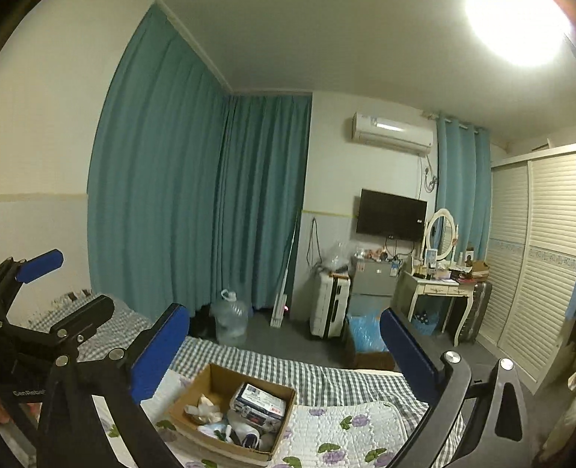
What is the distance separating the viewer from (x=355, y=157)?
2131 millimetres

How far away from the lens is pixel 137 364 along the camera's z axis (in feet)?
0.20

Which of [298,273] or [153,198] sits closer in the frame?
[153,198]

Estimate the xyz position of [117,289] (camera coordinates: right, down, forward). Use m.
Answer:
(-1.010, 0.324, 1.050)

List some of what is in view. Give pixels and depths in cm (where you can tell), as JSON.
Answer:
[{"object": "box", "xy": [204, 384], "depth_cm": 43.3}, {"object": "dressing table", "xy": [442, 291], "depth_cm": 169.6}, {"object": "grey checked sheet", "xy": [322, 377], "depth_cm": 59.9}, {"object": "wardrobe", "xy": [539, 251]}, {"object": "white suitcase", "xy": [331, 305], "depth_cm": 184.9}, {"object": "water jug", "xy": [231, 321]}]

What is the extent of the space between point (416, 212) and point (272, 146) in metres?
1.61

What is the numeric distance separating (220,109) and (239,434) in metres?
2.56

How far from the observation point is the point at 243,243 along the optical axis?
237.5cm

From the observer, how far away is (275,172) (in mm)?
2273

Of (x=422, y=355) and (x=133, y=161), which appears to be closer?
(x=422, y=355)

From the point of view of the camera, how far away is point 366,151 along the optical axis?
2110 millimetres

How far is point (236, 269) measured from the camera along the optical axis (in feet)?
7.84

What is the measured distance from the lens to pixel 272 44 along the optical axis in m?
1.39

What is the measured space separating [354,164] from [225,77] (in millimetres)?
1631

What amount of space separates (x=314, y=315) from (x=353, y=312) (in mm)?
340

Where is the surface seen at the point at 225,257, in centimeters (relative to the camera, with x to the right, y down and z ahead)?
(-66.3, 25.5, 238.6)

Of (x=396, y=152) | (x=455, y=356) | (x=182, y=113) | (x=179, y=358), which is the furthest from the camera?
(x=396, y=152)

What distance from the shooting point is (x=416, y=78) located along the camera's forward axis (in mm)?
1476
